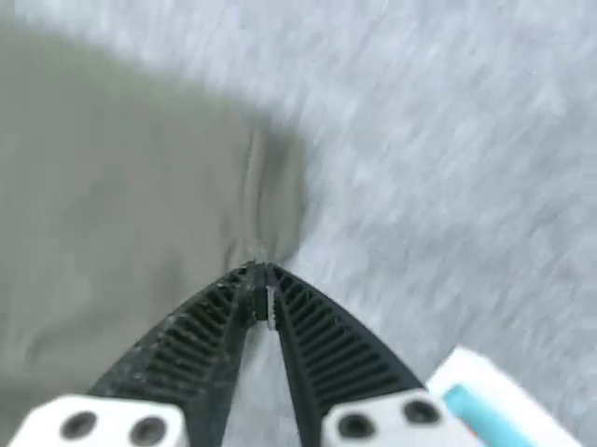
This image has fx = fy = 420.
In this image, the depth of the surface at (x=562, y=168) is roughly 206 millimetres.
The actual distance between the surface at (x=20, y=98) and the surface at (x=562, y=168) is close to 246 millimetres.
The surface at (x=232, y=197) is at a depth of 192 millimetres.
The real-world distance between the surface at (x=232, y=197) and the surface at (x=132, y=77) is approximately 65 millimetres.
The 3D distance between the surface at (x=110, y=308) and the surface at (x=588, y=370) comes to 245 millimetres.
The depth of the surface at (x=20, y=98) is 176 millimetres.
